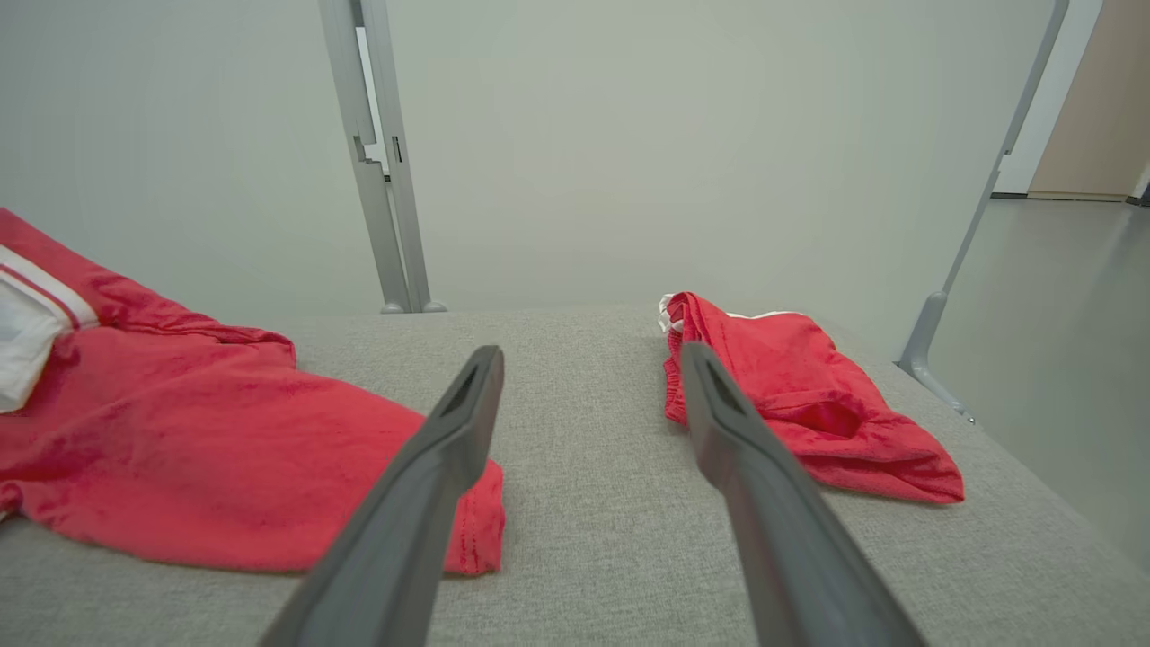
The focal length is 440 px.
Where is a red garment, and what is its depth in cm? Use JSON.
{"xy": [193, 455], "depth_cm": 22.2}
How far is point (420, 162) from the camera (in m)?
0.65
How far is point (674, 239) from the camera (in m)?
0.74
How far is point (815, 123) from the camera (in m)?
0.67
